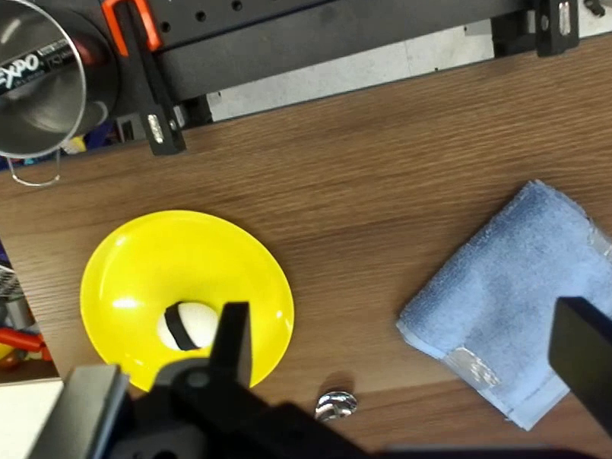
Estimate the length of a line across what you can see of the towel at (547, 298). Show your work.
Actual size ≈ 17.0 cm
Edge pixels: (466, 380), (609, 237)
Size in the image = √((609 - 466)² + (380 - 237)²) = 202 px
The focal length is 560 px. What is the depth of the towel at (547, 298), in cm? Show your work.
Distance = focal length × actual size / size in the image = 560 × 17.0 / 202 = 47.1 cm
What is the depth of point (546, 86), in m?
0.42
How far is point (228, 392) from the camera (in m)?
0.11
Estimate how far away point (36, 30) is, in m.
0.41
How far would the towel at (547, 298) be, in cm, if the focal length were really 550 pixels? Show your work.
Distance = focal length × actual size / size in the image = 550 × 17.0 / 202 = 46.3 cm
